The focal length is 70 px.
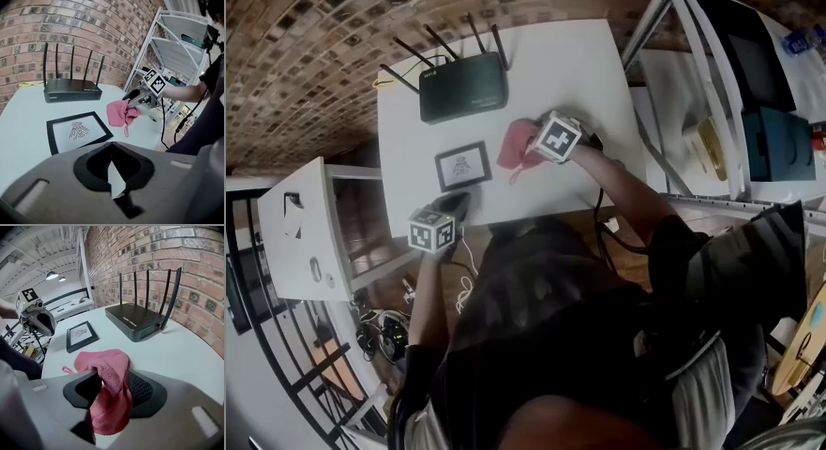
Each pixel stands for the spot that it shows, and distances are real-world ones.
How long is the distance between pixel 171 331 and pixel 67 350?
0.395m

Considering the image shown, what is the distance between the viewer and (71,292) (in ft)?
4.122

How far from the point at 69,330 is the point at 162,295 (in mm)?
510

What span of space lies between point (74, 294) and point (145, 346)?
16.222 ft

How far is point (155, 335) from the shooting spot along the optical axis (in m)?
0.208

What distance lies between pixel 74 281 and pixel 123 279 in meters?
4.934

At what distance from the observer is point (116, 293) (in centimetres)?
65.8

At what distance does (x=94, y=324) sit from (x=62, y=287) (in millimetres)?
5300

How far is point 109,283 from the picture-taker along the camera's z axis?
70.5cm

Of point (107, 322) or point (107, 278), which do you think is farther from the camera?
point (107, 278)

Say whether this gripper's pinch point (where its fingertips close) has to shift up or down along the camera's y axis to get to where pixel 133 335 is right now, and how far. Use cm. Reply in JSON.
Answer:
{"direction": "up", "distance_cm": 5.8}

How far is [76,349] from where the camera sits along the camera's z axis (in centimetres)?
20.7

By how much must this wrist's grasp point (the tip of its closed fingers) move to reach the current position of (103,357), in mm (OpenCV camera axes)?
(-20, -6, 42)

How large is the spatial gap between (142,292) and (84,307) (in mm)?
675

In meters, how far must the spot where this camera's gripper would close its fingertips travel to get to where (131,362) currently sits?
0.068

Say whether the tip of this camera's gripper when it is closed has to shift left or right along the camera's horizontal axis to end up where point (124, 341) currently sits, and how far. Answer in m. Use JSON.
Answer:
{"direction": "right", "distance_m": 0.041}

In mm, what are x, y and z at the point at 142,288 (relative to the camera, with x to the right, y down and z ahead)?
(204, -335, 358)

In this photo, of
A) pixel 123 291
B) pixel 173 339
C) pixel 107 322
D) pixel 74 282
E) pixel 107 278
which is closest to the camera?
pixel 173 339

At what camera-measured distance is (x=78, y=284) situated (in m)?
3.443

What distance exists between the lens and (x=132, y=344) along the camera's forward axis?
0.196m

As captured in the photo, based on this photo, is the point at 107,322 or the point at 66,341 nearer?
the point at 66,341

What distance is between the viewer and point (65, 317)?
0.698 meters

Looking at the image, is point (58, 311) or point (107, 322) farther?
point (58, 311)

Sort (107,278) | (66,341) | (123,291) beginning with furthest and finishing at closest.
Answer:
(107,278), (123,291), (66,341)

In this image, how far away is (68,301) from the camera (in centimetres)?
351.1

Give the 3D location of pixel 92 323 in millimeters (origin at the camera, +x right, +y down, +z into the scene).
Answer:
(-99, -74, 324)

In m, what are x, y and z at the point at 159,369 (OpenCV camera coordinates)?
(0.113, 0.076, 0.128)
